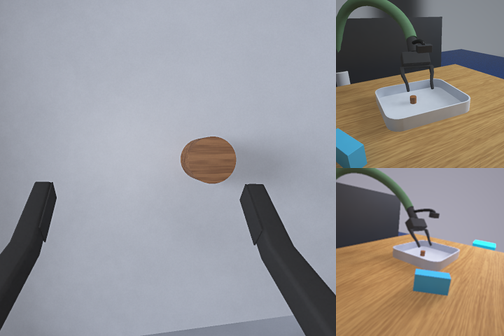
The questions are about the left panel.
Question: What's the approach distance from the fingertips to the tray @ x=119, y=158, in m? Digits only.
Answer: 0.037

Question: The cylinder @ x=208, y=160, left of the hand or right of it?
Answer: right

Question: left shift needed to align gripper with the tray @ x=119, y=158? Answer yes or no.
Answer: Yes

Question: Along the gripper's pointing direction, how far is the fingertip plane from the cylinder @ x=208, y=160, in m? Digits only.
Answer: 0.020

